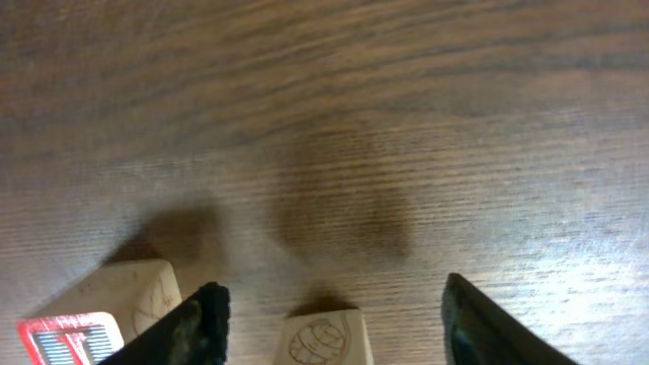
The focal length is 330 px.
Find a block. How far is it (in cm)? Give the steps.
Pixel: (322, 340)
Opposite edges: (281, 337), (367, 337)
Span in pixels = 367 - 281 = 86 px
Actual span ≈ 2.9 cm
Depth = focal length * actual span / span in pixels = 330 * 2.9 / 86 = 11.1 cm
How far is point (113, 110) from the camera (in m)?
0.104
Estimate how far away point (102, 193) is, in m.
0.112
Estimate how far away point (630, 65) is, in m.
0.091
